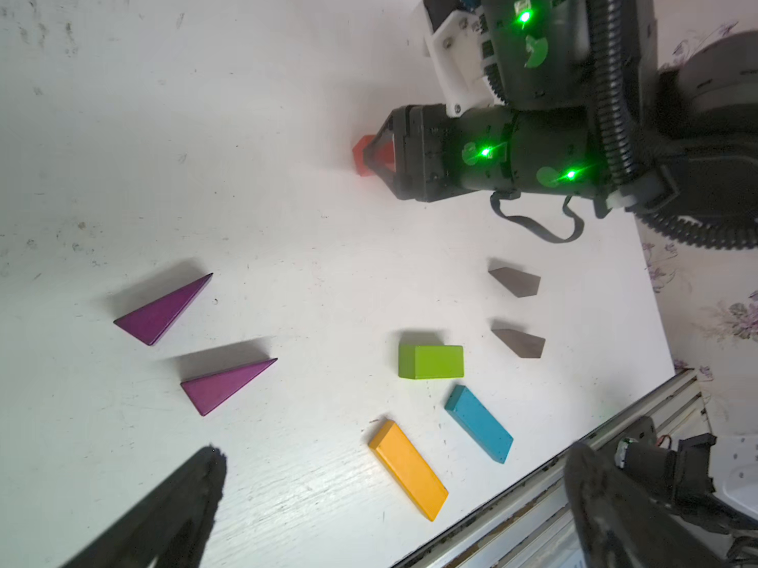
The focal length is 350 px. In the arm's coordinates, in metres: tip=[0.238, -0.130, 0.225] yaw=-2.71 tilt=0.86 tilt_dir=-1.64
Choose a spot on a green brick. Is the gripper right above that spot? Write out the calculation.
Green brick: at (423, 362)
Going straight down, the gripper lands at: (262, 397)
Offset right in the picture ~ 0.140 m
Offset up in the picture ~ 0.026 m
Picture right, in the arm's axes = (cos(yaw), sin(yaw)) = (cos(-2.71), sin(-2.71)) = (-0.908, -0.418)
Picture up, in the arm's axes = (-sin(yaw), cos(yaw)) = (0.418, -0.908)
Move = offset right * picture right + offset up * picture up = 0.140 * (-0.908, -0.418) + 0.026 * (0.418, -0.908) = (-0.116, -0.082) m
New position = tip + move = (0.238, -0.130) + (-0.116, -0.082) = (0.122, -0.212) m
Length of the move = sqrt((-0.116)**2 + (-0.082)**2) = 0.142 m
Lined up (within 0.02 m)? 0.142 >= 0.02, so no
